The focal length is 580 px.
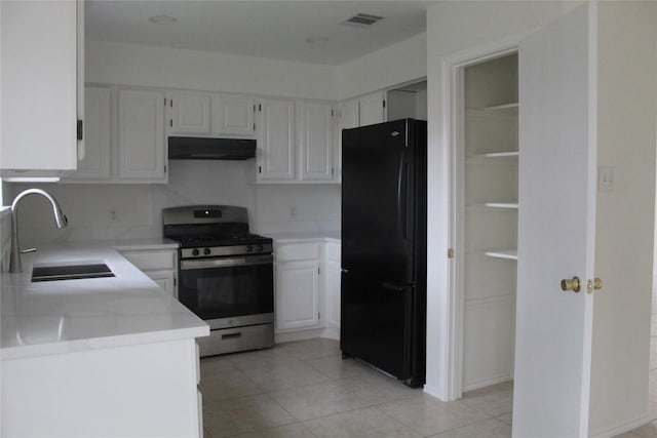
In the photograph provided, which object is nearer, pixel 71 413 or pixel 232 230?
pixel 71 413

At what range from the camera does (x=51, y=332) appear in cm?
172

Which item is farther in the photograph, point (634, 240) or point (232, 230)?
point (232, 230)

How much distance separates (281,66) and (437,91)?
5.98ft

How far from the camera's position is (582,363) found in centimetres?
235

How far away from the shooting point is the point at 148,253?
4207 millimetres

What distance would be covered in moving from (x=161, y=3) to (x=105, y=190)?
1770 millimetres

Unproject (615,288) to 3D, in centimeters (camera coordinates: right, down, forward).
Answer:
(142, 35, 286)

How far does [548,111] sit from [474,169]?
3.55ft

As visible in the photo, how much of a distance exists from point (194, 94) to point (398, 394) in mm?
2730

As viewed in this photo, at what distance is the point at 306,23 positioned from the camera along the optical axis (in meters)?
3.80

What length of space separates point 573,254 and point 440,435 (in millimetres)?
1223

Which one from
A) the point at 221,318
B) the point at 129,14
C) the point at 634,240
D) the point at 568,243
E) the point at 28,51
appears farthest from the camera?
the point at 221,318

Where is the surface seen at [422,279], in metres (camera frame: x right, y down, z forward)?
(0.59, 0.38, 3.65)

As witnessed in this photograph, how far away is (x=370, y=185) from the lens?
12.9ft

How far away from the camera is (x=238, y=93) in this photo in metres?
4.73

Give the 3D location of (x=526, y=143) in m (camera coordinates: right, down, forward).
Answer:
(0.93, -0.36, 2.71)

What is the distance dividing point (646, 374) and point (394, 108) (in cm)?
257

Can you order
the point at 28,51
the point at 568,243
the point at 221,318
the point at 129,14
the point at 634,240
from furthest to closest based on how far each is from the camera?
1. the point at 221,318
2. the point at 129,14
3. the point at 634,240
4. the point at 568,243
5. the point at 28,51

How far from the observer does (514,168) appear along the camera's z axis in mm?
3828

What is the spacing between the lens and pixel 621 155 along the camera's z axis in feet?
9.33

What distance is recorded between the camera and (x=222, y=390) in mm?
3684

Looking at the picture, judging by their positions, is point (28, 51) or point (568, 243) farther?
point (568, 243)
